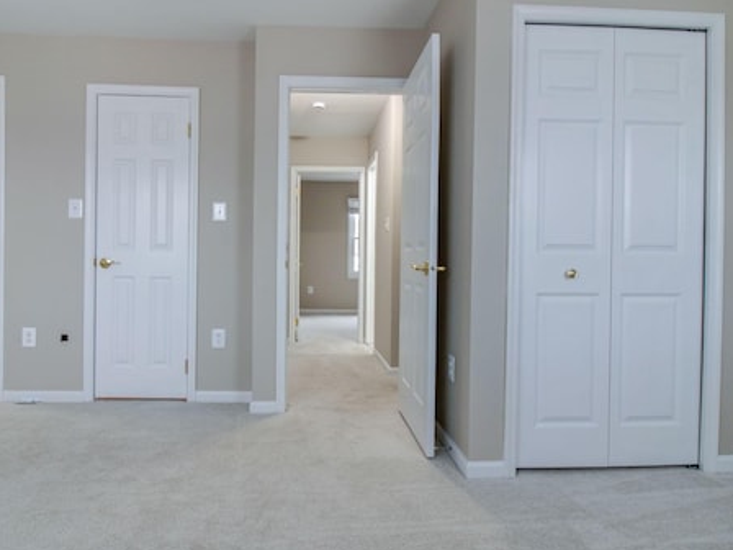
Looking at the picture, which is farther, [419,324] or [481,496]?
[419,324]

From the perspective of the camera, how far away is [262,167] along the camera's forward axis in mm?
3486

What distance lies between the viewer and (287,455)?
275 cm

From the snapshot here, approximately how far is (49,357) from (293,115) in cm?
306

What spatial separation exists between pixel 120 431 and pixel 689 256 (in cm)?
293

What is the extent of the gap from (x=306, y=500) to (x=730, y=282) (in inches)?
82.5

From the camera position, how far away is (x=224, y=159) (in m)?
3.77

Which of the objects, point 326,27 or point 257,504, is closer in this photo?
point 257,504

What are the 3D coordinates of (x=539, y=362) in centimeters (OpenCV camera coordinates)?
(75, 38, 261)

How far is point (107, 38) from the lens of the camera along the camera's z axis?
3.64 metres

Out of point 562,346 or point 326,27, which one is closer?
point 562,346

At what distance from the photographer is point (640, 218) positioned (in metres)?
2.67

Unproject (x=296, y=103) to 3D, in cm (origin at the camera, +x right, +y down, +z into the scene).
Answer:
(-61, -148, 503)

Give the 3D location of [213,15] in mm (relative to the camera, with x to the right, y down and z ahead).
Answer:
(-887, -1498, 3319)

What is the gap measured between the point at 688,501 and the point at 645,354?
0.62 m

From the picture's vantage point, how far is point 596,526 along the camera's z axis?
212cm

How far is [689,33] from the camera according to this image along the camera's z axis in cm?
271

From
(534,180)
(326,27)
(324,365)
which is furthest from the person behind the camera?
(324,365)

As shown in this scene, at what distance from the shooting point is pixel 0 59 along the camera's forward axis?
11.7ft

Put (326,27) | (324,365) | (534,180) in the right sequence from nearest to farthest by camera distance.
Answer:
(534,180) → (326,27) → (324,365)

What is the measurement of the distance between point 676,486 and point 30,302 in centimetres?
369

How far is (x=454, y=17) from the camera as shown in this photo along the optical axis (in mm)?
2886

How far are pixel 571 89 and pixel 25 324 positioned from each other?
3434 millimetres
